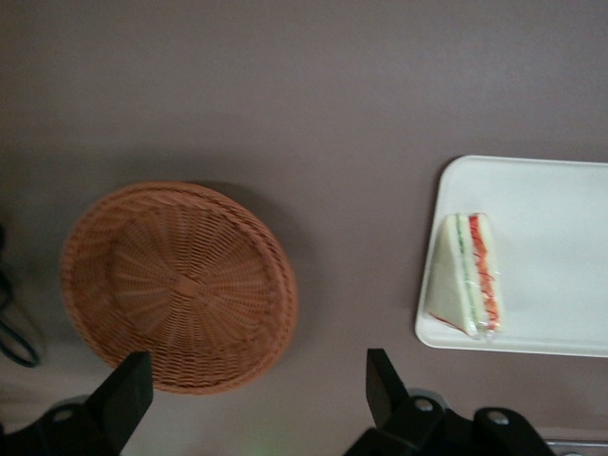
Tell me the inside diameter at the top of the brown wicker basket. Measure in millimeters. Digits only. 272
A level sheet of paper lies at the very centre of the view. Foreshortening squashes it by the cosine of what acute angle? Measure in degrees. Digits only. 18
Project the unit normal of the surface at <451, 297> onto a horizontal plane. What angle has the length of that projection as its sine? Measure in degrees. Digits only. 85
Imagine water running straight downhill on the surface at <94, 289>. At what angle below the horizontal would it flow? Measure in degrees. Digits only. 57
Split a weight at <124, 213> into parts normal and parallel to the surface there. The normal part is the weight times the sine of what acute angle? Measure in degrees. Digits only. 38
